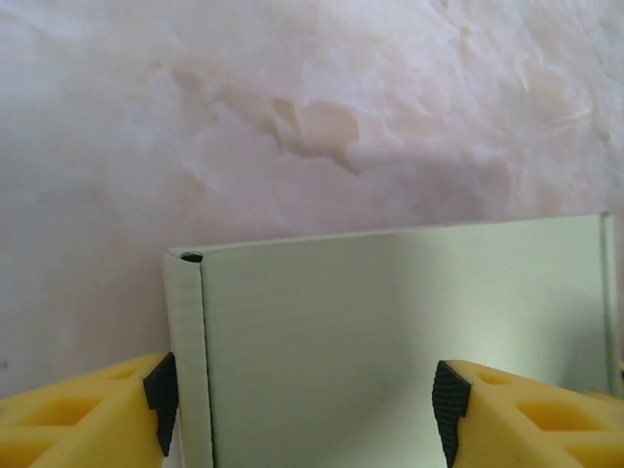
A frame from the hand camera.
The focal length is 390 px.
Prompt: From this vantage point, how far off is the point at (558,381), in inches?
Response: It's about 5.0in away.

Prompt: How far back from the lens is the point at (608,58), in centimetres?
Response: Maybe 26.5cm.

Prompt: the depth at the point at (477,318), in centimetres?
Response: 11.0cm or so.

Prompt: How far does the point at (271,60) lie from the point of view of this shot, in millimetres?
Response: It's 147mm away.

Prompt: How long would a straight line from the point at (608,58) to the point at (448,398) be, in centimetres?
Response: ~30.1cm

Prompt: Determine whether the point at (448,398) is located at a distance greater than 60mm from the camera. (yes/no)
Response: yes

